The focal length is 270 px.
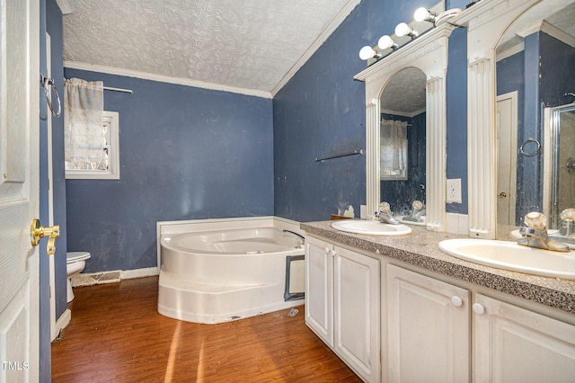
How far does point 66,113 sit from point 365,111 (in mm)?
3003

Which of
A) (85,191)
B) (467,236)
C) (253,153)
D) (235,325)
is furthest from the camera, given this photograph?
(253,153)

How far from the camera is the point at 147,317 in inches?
87.3

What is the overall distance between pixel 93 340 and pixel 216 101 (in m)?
2.88

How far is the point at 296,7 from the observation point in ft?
7.31

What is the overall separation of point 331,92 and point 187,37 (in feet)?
4.91

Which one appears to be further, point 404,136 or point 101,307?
point 101,307

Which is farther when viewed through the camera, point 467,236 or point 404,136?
point 404,136

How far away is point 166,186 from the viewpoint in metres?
3.36

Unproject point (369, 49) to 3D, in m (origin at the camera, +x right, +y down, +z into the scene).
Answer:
(0.59, -1.02, 1.92)

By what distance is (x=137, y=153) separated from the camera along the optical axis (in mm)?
3217

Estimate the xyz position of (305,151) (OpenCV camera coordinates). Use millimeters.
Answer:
(200, -456, 3035)

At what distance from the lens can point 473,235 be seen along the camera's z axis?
135 cm

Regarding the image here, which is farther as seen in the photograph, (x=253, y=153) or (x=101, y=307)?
(x=253, y=153)

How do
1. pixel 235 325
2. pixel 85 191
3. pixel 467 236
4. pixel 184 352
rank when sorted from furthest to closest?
pixel 85 191, pixel 235 325, pixel 184 352, pixel 467 236

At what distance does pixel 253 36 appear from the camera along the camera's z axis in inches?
102

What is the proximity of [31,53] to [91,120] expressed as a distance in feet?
8.86

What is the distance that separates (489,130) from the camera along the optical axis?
129cm

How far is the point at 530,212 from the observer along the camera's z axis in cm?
114

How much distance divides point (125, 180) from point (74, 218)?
663 millimetres

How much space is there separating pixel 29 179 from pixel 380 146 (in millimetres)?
1895

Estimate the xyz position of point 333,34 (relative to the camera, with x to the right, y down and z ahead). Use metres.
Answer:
(0.43, -1.47, 2.49)

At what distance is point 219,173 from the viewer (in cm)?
364
